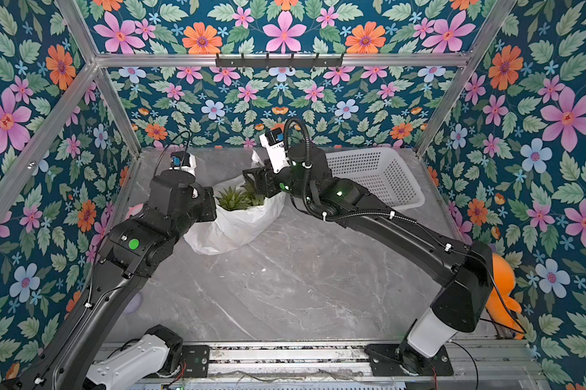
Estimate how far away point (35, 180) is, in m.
0.742
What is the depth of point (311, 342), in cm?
79.1
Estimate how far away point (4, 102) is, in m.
0.649
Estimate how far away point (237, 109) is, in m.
1.118
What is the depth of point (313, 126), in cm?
118.8
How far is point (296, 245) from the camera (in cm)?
95.8
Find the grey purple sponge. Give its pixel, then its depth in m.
(135, 303), 0.822 m
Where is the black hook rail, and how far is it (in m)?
(242, 61), 0.939 m
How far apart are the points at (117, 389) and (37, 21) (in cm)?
84.8
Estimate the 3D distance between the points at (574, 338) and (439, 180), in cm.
60.1
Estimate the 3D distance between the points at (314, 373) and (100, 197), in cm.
86.2
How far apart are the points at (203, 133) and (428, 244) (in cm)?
93.0
